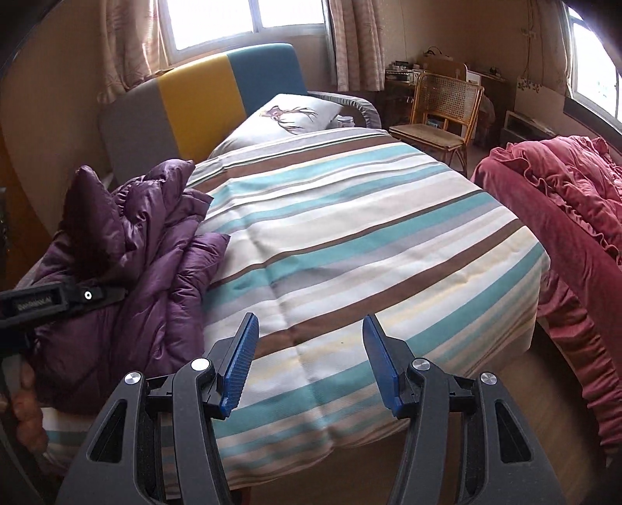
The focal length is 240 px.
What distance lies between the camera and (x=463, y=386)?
0.067 metres

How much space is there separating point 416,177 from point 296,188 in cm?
18.7

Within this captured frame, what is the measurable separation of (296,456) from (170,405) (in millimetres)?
111

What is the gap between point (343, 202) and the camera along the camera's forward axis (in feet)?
0.974

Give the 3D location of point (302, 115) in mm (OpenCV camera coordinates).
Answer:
(-35, -522, 756)

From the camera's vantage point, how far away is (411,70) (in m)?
1.168

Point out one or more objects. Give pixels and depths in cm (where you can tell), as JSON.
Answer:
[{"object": "jacket", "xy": [148, 249], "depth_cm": 18.1}, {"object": "pink ruffled blanket", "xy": [564, 218]}, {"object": "striped bed", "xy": [350, 241], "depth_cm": 24.5}, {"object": "wicker chair", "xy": [443, 113], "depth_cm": 99.9}, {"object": "grey-yellow-blue headboard", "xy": [202, 93], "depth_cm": 83.7}, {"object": "pillow", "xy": [288, 117], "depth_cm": 74.3}]

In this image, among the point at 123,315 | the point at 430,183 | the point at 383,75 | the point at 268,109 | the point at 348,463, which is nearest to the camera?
the point at 348,463

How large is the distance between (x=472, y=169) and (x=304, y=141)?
1.366m

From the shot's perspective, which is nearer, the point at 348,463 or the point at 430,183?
the point at 348,463

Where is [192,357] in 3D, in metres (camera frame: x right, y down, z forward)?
(-0.091, 0.074, 0.158)

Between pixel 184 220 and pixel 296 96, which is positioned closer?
pixel 184 220

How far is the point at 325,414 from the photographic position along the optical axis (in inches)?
5.37

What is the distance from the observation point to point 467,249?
0.728 feet

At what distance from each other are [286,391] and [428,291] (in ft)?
0.465

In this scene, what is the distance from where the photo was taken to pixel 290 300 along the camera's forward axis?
0.199 metres

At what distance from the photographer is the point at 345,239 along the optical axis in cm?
24.8

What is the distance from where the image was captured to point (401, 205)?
0.283 meters
